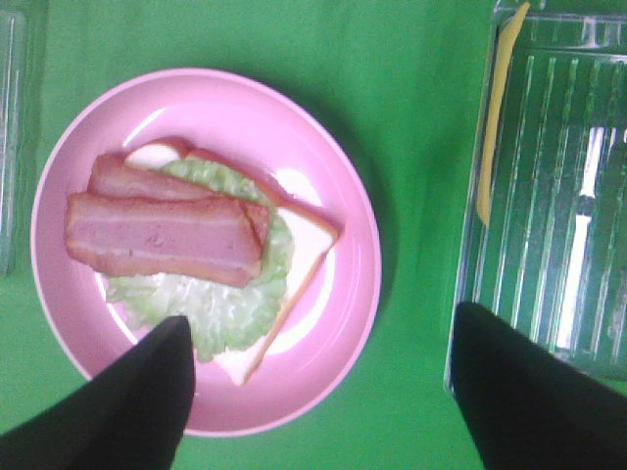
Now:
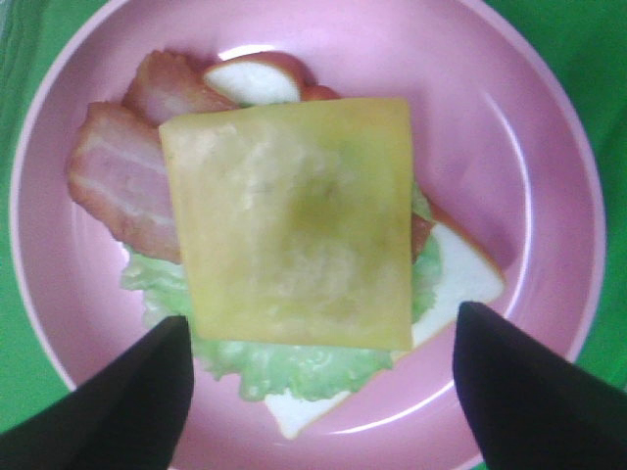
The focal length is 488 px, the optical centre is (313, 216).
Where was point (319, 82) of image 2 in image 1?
[197, 146]
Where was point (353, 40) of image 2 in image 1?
[208, 118]
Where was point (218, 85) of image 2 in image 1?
[134, 163]
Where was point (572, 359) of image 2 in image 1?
[375, 267]
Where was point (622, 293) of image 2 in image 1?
[424, 226]
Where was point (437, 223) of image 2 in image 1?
[279, 208]
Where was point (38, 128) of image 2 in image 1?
[40, 216]
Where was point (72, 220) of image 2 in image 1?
[72, 271]
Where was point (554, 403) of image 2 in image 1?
on the gripper
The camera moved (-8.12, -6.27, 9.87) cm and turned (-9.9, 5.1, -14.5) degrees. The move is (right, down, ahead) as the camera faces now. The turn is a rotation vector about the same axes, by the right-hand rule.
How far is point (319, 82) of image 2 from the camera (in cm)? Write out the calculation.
Same point in image 1: (197, 146)
Lens distortion: small
With the camera's turn undone = (197, 146) rotated by (9.9, -5.1, 14.5) degrees = (178, 20)
Parallax in x = 178 - 319 = -141 px
Pixels from centre = 178 - 313 = -135 px
Depth = (focal length × move right - pixels from centre × move ahead) / parallax = (488 × (-8.12) - (-135) × 9.87) / (-141) = (-3962.56 - (-1332.45)) / (-141) = -2630.11 / (-141) = 18.7 cm
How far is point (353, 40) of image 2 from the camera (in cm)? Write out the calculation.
Same point in image 1: (208, 118)
Lens distortion: small
With the camera's turn undone = (208, 118) rotated by (9.9, -5.1, 14.5) degrees = (196, -8)
Parallax in x = 196 - 353 = -157 px
Pixels from centre = 196 - 313 = -117 px
Depth = (focal length × move right - pixels from centre × move ahead) / parallax = (488 × (-8.12) - (-117) × 9.87) / (-157) = (-3962.56 - (-1154.79)) / (-157) = -2807.77 / (-157) = 17.9 cm
